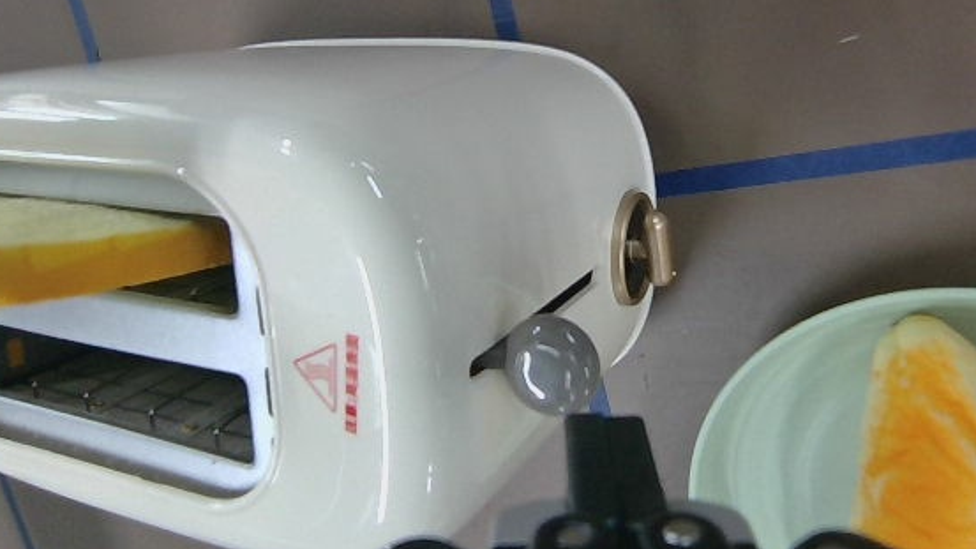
Tell me if the tool tip is pointed at the toaster with no more than 4.3 centimeters of miss. Return a boolean.
False
Tell me if the tool tip is pointed at the small round knob @ (x=553, y=371) with no more than 3.1 centimeters of miss. Return a boolean.
True
how far forward along the approach axis is the toaster relative to the finger tips
Give it in centimetres.
~3.6 centimeters
how far do the fingers have to go forward to get to the small round knob @ (x=553, y=371)
Give it in centimetres.
~2.9 centimeters
